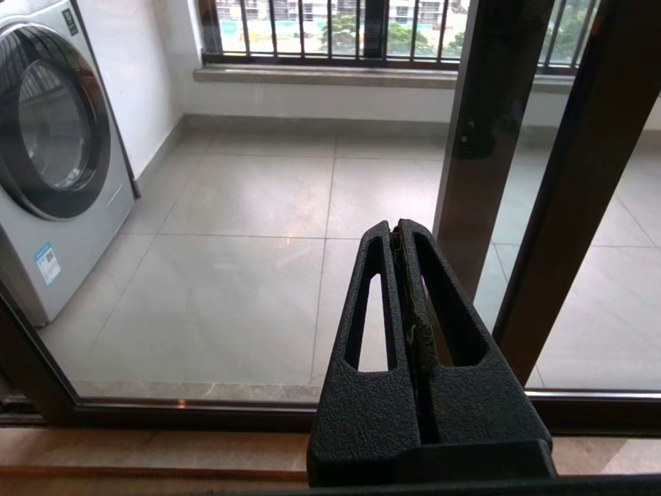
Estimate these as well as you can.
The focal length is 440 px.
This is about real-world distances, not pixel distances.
What's the as-the-crow-flies distance from point (266, 468) to point (122, 430)? -> approx. 35.2 centimetres
Work out how far point (64, 457) is from point (79, 472). -> approx. 4.9 centimetres
Can you tell how far point (64, 457) is from the camera? -> approx. 97.7 centimetres
Estimate depth: point (126, 408). -> approx. 101.9 centimetres
Need depth of point (79, 472) from the camera. -> approx. 96.4 centimetres
So how far away from us is point (172, 417) in this picture? -> approx. 101.6 centimetres
